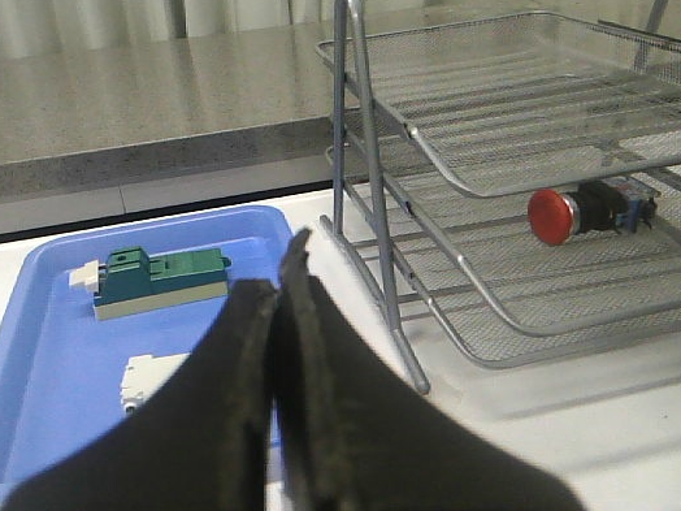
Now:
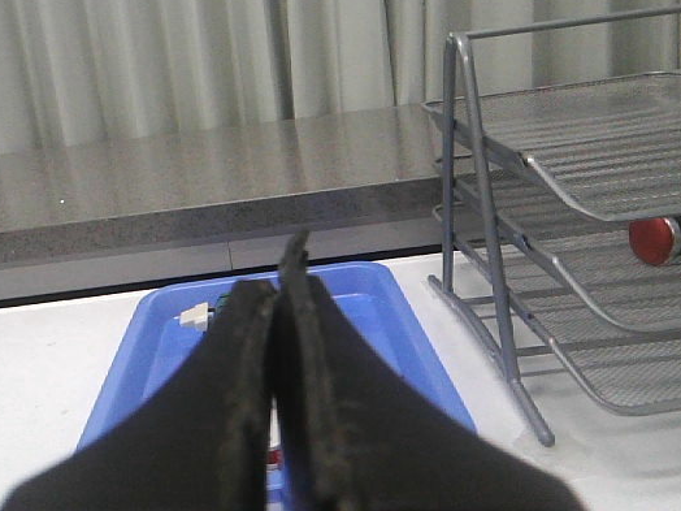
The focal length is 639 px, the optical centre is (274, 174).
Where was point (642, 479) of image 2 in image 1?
[504, 421]
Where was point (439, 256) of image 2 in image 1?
[330, 195]
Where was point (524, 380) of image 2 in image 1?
[404, 326]
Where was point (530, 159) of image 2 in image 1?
[414, 131]
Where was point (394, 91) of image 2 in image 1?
[290, 7]
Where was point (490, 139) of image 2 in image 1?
[378, 103]
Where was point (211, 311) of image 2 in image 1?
[101, 269]
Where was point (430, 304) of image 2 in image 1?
[322, 246]
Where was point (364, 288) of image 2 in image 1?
[259, 231]
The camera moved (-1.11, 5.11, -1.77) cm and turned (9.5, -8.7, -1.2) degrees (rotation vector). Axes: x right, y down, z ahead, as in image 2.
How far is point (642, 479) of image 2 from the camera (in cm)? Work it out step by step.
Match in image 1: (504, 421)
Lens distortion: small
Without the rotation = (504, 421) rotated by (-9.5, 8.7, 1.2) degrees = (641, 584)
Parallax in y = 584 − 479 = 105 px
Pixels from centre = 584 − 174 = 410 px
Depth = (focal length × move down − pixels from centre × move ahead) ÷ parallax = (639 × 5.11 − 410 × (-1.77)) ÷ 105 = (3265.29 − (-725.7)) ÷ 105 = 3990.99 ÷ 105 = 38.0 cm
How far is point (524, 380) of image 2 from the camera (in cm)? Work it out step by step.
Match in image 1: (404, 326)
Lens distortion: small
Without the rotation = (404, 326) rotated by (-9.5, 8.7, 1.2) degrees = (515, 458)
Parallax in y = 458 − 380 = 78 px
Pixels from centre = 458 − 174 = 284 px
Depth = (focal length × move down − pixels from centre × move ahead) ÷ parallax = (639 × 5.11 − 284 × (-1.77)) ÷ 78 = (3265.29 − (-502.68)) ÷ 78 = 3767.97 ÷ 78 = 48.3 cm
